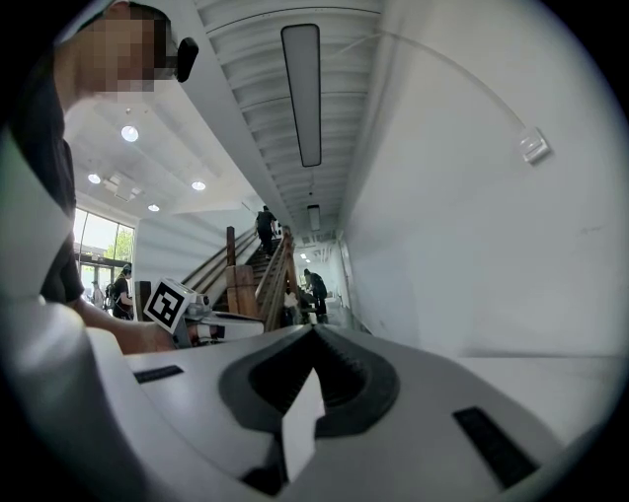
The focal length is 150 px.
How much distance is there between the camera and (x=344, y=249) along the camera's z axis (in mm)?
3602

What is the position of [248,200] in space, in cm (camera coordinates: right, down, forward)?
(-310.5, -236.1, 645.4)

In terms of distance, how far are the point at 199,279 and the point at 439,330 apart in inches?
121.73

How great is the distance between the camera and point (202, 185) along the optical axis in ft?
15.353

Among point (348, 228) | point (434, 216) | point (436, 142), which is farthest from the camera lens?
point (348, 228)

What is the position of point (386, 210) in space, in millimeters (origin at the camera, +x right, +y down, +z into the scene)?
(652, -367, 1241)

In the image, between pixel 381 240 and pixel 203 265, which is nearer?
pixel 381 240

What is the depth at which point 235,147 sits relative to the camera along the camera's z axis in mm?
1146

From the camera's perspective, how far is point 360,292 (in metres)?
2.602

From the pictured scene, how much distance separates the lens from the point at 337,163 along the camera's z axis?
6.231 feet

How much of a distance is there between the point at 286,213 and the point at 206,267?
183.7 cm

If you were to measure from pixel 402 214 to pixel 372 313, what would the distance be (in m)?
1.594

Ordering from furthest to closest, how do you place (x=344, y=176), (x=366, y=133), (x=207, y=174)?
(x=207, y=174) > (x=344, y=176) > (x=366, y=133)

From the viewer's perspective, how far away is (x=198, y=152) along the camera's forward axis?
10.773ft

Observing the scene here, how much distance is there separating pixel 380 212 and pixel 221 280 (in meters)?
3.077

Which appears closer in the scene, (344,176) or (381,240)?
(381,240)

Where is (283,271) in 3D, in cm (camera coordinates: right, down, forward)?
(-56.2, 38.1, 268.1)

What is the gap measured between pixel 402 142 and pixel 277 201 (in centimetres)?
194.5

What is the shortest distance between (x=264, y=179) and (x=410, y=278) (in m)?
1.903

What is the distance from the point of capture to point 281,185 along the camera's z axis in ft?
7.285

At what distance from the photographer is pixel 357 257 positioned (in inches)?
99.70

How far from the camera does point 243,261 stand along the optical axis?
3.727 meters

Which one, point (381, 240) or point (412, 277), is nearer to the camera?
point (412, 277)
